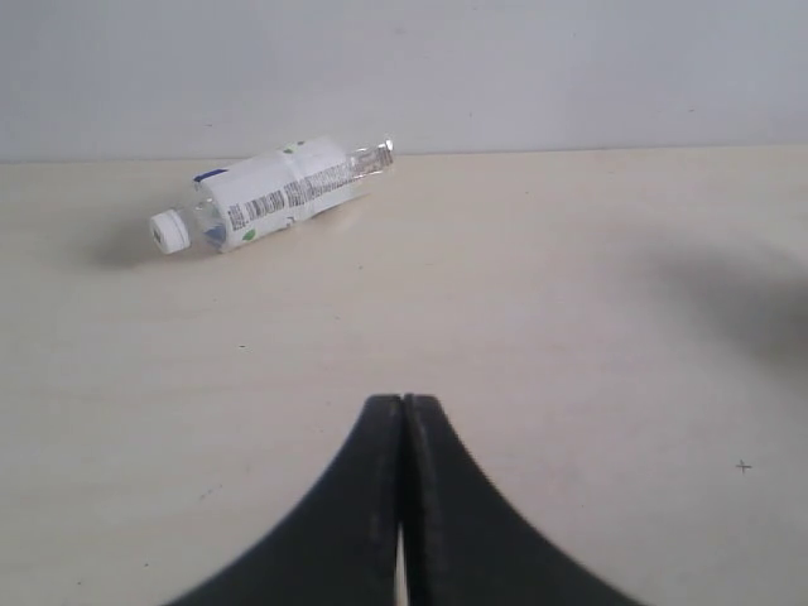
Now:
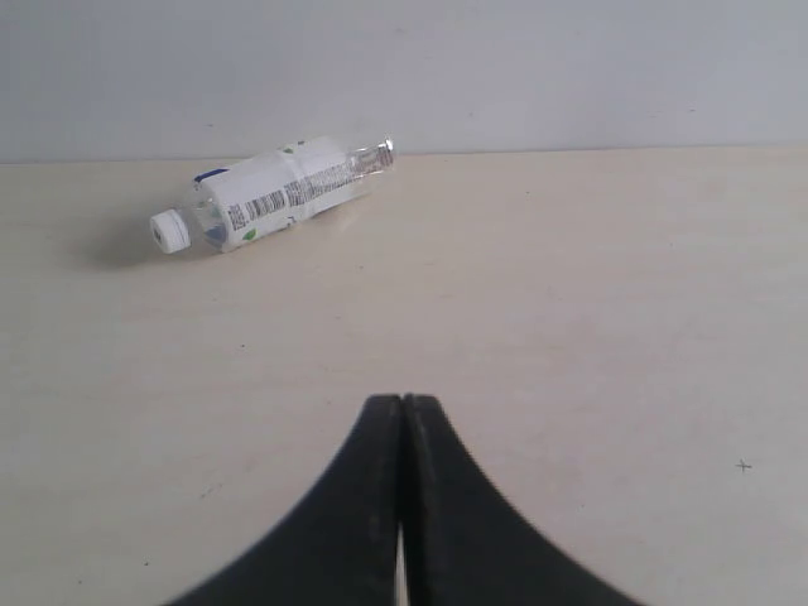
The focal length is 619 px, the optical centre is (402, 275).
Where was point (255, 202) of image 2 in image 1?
[255, 202]
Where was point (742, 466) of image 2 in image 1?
[742, 466]
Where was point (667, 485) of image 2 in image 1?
[667, 486]
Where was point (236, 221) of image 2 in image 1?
[236, 221]
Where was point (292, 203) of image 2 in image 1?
[291, 204]
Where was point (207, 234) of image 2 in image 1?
[207, 234]
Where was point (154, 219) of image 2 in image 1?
[154, 219]
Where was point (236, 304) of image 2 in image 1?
[236, 305]
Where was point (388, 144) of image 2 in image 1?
[387, 144]
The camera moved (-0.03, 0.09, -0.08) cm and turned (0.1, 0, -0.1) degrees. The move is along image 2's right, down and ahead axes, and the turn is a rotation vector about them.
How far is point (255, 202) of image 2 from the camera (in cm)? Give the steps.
Same point in image 1: (255, 202)
Lens distortion: small
Without the rotation = (255, 202) rotated by (-0.1, 0, 0.1) degrees = (255, 203)
Shift in y = 203 − 202 = 1 px, too small to triangulate
Depth ≈ 47.3 cm
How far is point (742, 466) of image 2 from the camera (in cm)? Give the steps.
Same point in image 1: (742, 466)
Lens distortion: small
Without the rotation = (742, 466) rotated by (-0.1, 0, 0.1) degrees = (742, 468)
Shift in y = 468 − 466 = 2 px, too small to triangulate
Depth ≈ 38.8 cm
